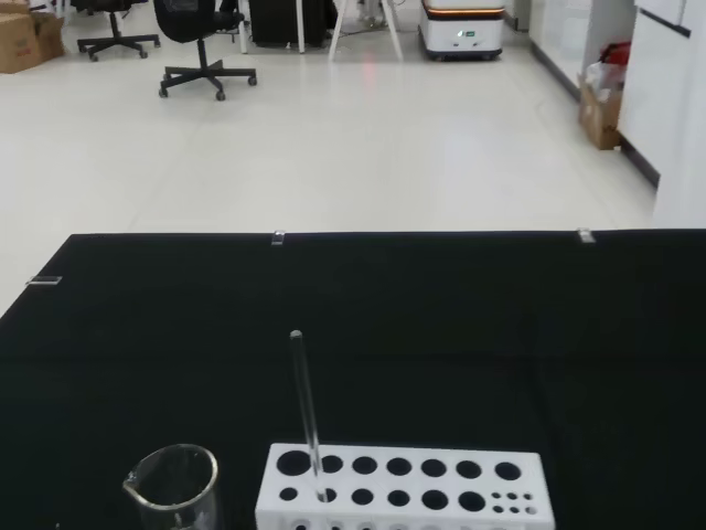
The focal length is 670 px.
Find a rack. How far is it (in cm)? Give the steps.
Location: (404, 490)
Endpoints: (261, 486), (546, 486)
Size in pixels = 546 - 261 = 285 px
Real size ~ 22.6 cm
Depth = focal length * real size / size in pixels = 670 * 22.6 / 285 = 53.1 cm
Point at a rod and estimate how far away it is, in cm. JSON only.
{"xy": [306, 411], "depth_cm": 49.2}
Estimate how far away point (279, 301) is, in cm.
93.1
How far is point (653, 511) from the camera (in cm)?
62.0
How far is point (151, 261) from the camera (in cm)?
103.3
